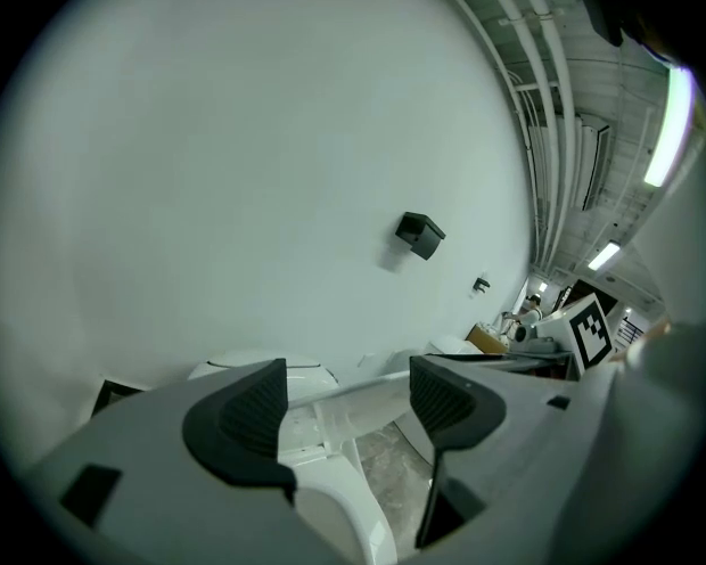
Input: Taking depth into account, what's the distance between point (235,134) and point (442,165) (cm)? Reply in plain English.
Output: The estimated distance from point (442,165) to point (235,134) is 75.6 cm.
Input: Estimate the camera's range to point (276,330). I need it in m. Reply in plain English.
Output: Point (276,330) is at a depth of 0.552 m.
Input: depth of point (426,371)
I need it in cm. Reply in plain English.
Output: The range from the camera to point (426,371) is 7.1 cm.
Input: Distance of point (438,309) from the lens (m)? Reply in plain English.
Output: Point (438,309) sits 1.101 m from the camera.
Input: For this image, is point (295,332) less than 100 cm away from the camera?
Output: Yes
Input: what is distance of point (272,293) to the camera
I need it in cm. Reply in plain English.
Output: Seen from the camera, point (272,293) lies at a depth of 49.3 cm.
